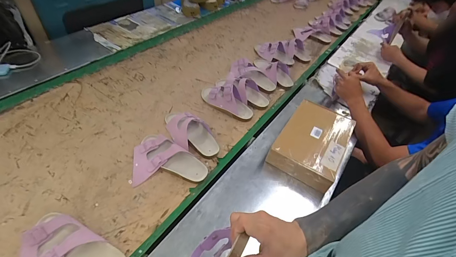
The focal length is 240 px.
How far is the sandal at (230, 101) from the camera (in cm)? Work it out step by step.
Edge pixels: (202, 90), (253, 113)
Actual span ≈ 22.6 cm
Apparent span = sqrt((253 - 202)^2 + (113 - 90)^2) = 56 px
Distance = focal length * actual span / apparent span = 240 * 22.6 / 56 = 96.9 cm
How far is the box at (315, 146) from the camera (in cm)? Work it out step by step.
Edge pixels: (330, 109), (295, 178)
Actual span ≈ 26.4 cm
Apparent span = sqrt((330 - 295)^2 + (178 - 109)^2) = 77 px
Distance = focal length * actual span / apparent span = 240 * 26.4 / 77 = 82.3 cm
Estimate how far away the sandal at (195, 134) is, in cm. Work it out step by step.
Edge pixels: (165, 119), (219, 148)
Actual span ≈ 20.8 cm
Apparent span = sqrt((219 - 165)^2 + (148 - 119)^2) = 61 px
Distance = focal length * actual span / apparent span = 240 * 20.8 / 61 = 81.8 cm
